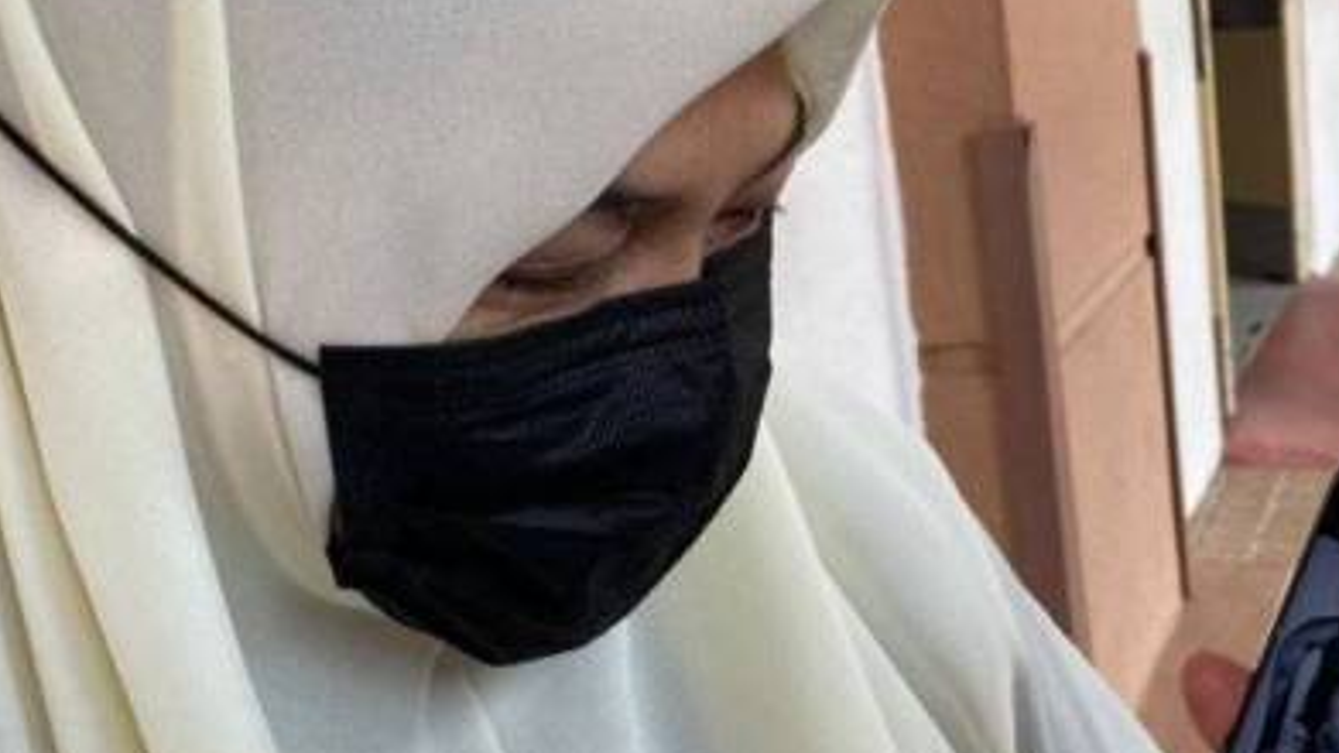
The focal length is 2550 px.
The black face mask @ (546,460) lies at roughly 22 inches from the camera.
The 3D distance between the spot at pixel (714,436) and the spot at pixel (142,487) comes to 5 inches.
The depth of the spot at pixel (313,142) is 21 inches.
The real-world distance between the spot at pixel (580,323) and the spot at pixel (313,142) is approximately 3 inches.
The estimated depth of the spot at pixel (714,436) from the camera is 23 inches.
